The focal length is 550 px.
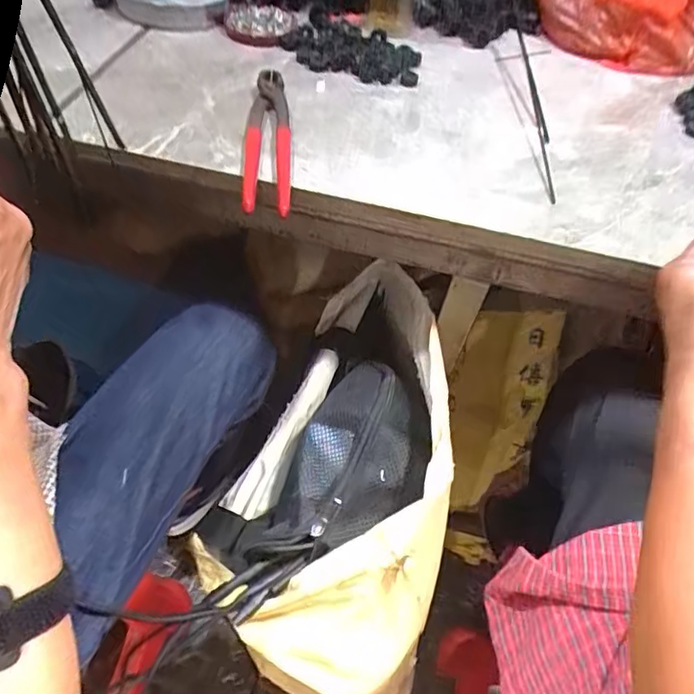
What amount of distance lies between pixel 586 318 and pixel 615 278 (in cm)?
48.5

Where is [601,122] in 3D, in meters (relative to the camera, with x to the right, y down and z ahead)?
(0.257, -0.226, 0.554)

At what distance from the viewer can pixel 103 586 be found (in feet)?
1.372

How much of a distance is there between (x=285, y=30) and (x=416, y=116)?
209mm

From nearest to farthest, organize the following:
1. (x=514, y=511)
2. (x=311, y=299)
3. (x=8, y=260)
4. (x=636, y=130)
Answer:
(x=8, y=260), (x=636, y=130), (x=514, y=511), (x=311, y=299)

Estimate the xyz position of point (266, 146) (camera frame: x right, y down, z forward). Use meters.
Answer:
(-0.072, -0.180, 0.491)

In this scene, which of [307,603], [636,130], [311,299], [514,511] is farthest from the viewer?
[311,299]

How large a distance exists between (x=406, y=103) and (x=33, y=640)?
0.540 metres

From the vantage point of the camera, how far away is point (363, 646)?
1.466 ft

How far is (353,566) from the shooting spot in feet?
1.358

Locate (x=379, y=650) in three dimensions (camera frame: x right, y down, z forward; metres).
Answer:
(0.026, 0.249, 0.451)

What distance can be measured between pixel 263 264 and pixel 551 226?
640 millimetres

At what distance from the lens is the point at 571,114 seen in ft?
1.755

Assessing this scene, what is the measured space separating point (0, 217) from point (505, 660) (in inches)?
20.83

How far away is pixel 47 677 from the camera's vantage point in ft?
0.838

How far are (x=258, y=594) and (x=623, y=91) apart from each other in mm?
643

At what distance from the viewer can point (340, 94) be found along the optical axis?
0.566 meters

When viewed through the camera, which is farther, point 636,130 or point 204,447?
point 636,130

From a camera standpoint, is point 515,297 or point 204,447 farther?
point 515,297

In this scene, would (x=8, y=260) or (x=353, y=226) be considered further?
(x=353, y=226)

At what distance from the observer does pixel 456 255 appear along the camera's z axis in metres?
0.479

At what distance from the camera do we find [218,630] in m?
0.918

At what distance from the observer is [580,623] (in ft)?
1.471
